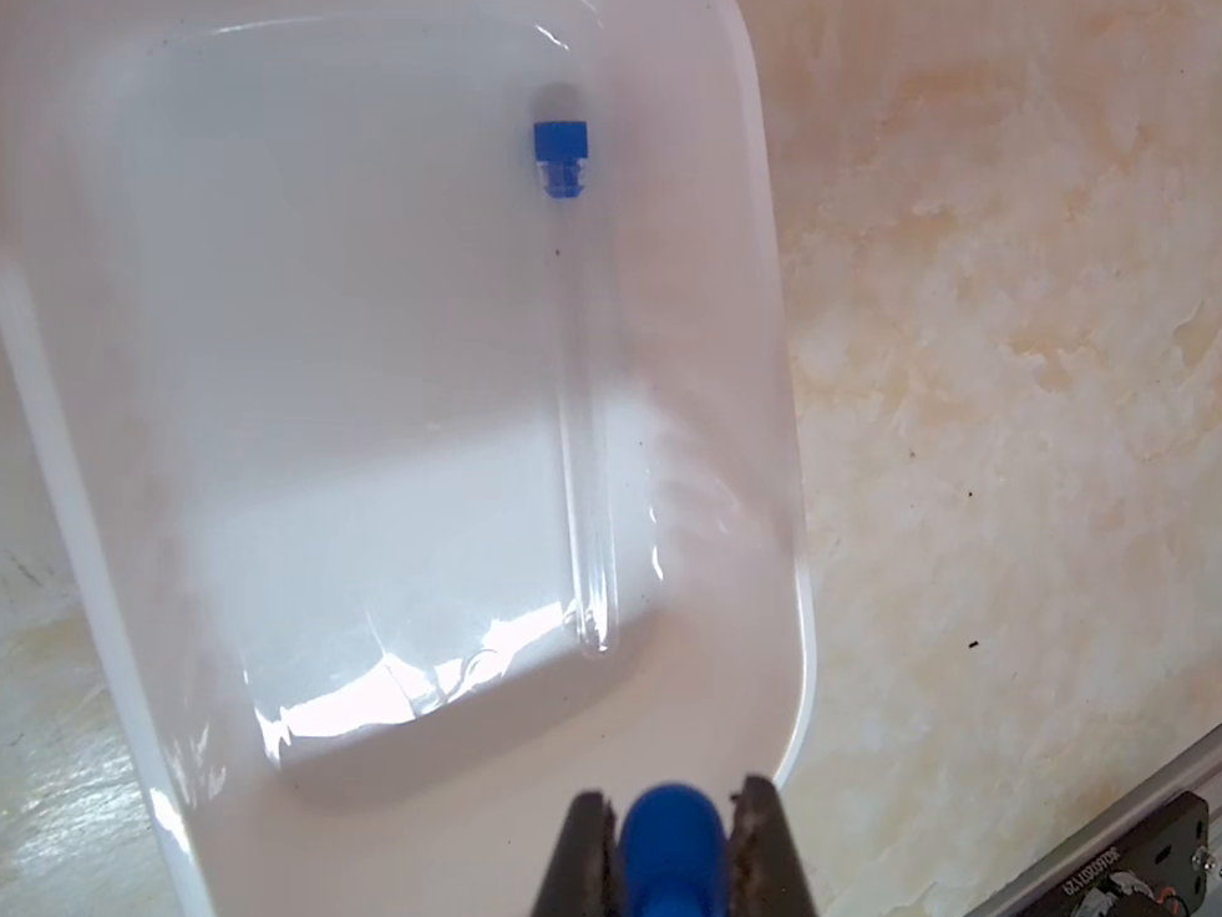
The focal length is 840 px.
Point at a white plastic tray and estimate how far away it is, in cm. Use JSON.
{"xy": [267, 42], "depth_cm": 21.2}
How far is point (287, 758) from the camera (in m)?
0.238
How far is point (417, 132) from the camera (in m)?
0.233
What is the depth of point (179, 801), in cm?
16.7
